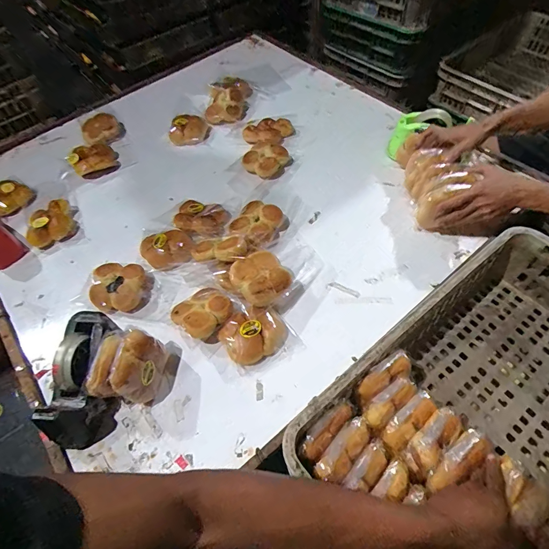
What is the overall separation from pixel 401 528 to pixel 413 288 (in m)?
0.46

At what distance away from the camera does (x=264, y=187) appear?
0.89m

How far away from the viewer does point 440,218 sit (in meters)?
0.76

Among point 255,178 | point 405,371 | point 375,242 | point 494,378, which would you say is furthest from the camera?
point 255,178

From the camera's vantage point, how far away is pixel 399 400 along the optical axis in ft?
1.74

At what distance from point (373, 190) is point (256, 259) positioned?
0.40m

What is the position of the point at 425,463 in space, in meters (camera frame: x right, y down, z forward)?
(0.204, 0.254, 0.482)

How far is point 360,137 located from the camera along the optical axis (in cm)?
104.6

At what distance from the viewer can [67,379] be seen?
0.57 meters

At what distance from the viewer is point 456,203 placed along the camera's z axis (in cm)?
72.0

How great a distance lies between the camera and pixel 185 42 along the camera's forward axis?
1.14 metres

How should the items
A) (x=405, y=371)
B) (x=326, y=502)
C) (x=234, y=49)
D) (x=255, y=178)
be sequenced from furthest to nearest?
(x=234, y=49) → (x=255, y=178) → (x=405, y=371) → (x=326, y=502)

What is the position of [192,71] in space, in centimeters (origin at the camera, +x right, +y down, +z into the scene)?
(-25.6, -63.2, 111.6)

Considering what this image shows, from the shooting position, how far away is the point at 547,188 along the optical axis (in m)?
0.64

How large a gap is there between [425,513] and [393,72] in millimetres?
1223

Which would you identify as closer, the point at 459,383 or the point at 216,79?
the point at 459,383

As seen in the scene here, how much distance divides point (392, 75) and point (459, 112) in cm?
26.8

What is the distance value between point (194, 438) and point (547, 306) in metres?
0.71

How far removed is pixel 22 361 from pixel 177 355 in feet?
1.00

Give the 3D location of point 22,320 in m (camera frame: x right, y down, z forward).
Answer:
(-0.532, 0.097, 0.757)

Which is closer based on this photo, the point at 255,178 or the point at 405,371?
the point at 405,371

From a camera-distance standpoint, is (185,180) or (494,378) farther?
(185,180)

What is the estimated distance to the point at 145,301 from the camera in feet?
2.43
